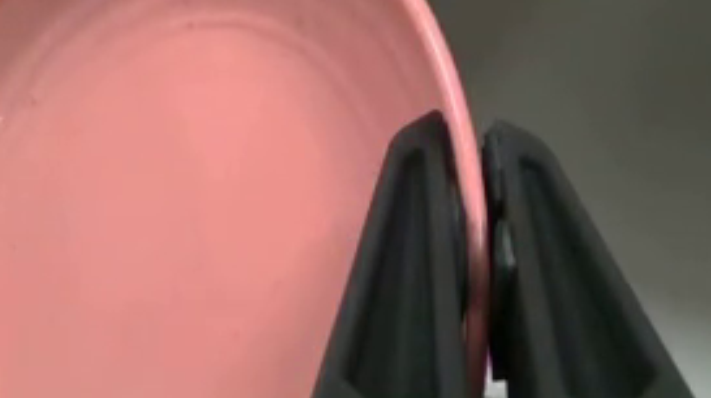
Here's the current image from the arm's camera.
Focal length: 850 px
Range to the plate located at (131,248)?
=> It's 168 millimeters away.
Quick one: depth of the surface at (178,157)?
=> Roughly 165 millimeters from the viewpoint.
the surface at (558,55) further than 300 millimeters from cam
=> Yes
How far does the camera sit from the surface at (264,316)?
=> About 149 millimeters.
